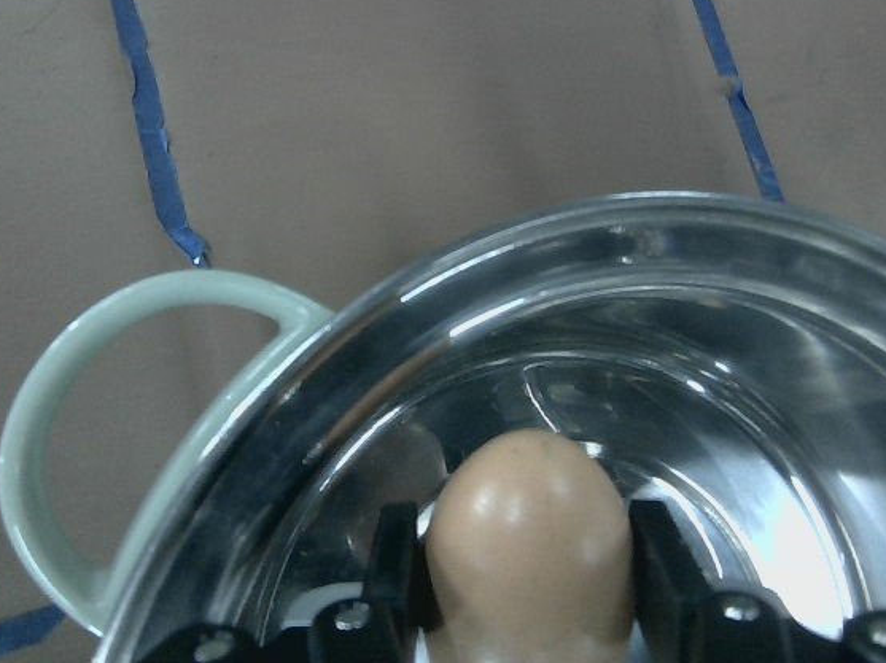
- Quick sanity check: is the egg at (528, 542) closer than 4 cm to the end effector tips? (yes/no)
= yes
